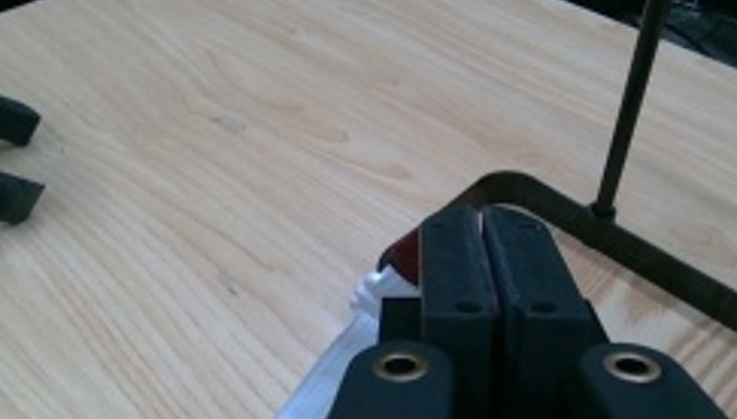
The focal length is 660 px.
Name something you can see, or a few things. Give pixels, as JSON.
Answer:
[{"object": "white strip", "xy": [323, 387]}]

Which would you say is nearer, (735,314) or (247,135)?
(735,314)

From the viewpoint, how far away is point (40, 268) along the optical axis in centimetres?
32.3

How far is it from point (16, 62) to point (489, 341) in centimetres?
47.0

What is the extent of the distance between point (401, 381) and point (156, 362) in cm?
23.5

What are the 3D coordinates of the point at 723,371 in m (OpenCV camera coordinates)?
(0.143, 0.065, 0.251)

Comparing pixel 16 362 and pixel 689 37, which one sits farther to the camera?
pixel 689 37

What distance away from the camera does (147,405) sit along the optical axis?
266mm

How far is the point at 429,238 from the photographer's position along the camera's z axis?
9.9 centimetres

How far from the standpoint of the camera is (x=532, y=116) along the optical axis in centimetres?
39.6

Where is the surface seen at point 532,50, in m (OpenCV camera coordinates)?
(0.114, -0.110, 0.452)

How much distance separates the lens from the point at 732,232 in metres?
0.322

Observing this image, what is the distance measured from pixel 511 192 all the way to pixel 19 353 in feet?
0.755

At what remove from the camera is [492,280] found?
8.9 cm

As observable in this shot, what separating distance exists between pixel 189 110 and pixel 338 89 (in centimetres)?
9.1

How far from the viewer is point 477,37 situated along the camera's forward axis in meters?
0.467

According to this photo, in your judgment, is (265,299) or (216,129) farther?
(216,129)

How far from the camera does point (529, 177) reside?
31.1cm
